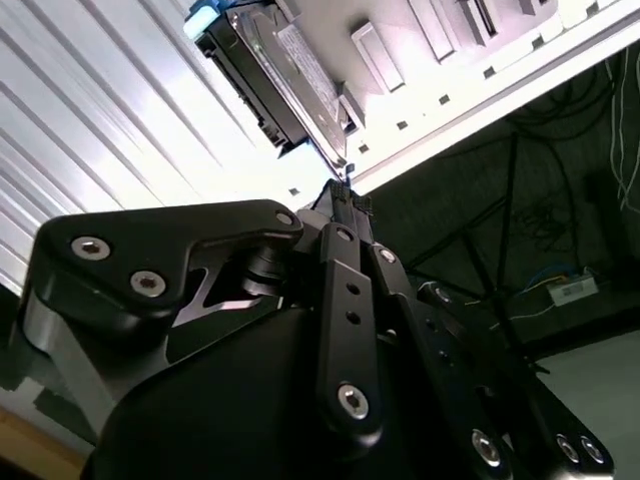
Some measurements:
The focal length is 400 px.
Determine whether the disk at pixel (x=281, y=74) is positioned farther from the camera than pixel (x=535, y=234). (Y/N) N
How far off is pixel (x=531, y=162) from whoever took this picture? Roughly 1.214 m
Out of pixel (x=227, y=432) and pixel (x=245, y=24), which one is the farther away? Pixel (x=245, y=24)
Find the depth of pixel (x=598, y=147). Roughly 1.184 m
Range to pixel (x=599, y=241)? Roughly 1.344 m
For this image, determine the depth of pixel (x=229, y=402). Roughly 0.063 m
